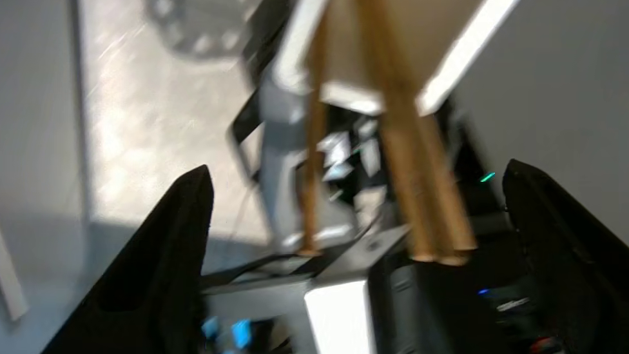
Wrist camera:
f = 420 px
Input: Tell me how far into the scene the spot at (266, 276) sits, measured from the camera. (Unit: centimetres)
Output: The spot at (266, 276) sits about 38.7 cm away.
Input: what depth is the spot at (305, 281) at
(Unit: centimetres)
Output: 36.5 cm from the camera.
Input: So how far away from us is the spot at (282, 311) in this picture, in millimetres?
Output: Close to 383 mm.
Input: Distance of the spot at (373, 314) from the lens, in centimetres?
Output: Depth: 36.9 cm.
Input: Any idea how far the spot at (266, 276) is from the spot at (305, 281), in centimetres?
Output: approx 4.3 cm
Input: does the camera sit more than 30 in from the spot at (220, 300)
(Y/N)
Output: N.
